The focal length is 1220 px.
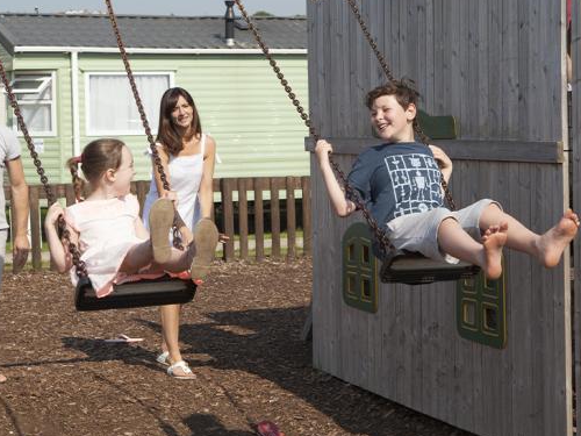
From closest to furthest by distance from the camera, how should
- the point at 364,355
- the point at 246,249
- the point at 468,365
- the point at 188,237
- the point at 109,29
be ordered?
the point at 188,237, the point at 468,365, the point at 364,355, the point at 246,249, the point at 109,29

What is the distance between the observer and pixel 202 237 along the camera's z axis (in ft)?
19.0

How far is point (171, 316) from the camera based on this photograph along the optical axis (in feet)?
29.6

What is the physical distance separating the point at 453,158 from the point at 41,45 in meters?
14.4

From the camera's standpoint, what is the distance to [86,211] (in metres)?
6.16

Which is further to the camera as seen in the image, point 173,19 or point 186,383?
point 173,19

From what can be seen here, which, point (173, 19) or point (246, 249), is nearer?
point (246, 249)

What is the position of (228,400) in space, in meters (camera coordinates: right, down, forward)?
(-0.44, 1.31, 8.75)

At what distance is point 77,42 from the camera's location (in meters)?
21.2

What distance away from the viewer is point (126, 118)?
21601 millimetres

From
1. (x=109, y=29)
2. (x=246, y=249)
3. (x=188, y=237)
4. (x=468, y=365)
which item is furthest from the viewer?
(x=109, y=29)

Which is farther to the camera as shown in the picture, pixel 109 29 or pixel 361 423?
pixel 109 29

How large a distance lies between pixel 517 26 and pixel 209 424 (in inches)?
132

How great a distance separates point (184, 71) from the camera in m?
21.8

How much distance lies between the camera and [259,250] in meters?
16.7

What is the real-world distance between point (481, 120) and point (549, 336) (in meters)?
1.42

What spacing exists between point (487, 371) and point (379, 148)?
1.80m

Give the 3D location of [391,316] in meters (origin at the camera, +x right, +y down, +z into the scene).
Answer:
(0.70, 0.69, 8.48)

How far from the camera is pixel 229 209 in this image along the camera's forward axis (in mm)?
16660

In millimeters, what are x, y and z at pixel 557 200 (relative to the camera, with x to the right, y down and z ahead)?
(1417, -93, 6409)

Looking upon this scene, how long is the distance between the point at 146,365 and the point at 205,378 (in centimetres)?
67

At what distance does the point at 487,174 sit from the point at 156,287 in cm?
233

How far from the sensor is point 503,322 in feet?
23.0
